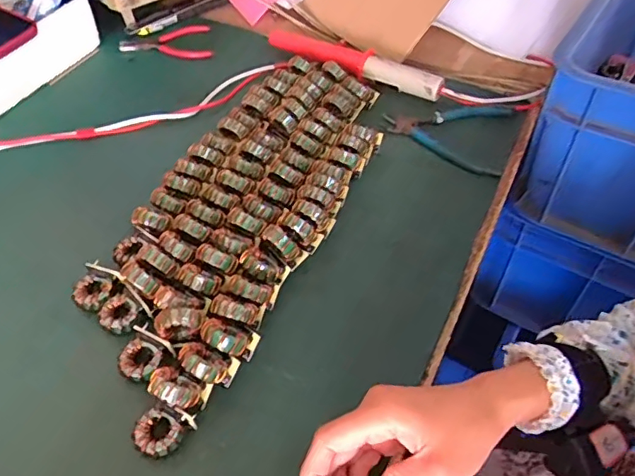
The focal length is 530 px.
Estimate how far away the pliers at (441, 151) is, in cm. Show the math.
Edge pixels: (383, 114), (501, 175)
Physical size across the line of sight ≈ 15.7 cm
Size in the image = √((501 - 383)² + (175 - 114)²) = 133 px
Depth = focal length × physical size / size in the image = 530 × 15.7 / 133 = 62.6 cm
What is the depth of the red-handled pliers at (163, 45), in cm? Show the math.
Edge pixels: (119, 51), (212, 51)
Physical size across the line of sight ≈ 12.8 cm
Size in the image = 212 - 119 = 93 px
Depth = focal length × physical size / size in the image = 530 × 12.8 / 93 = 72.9 cm
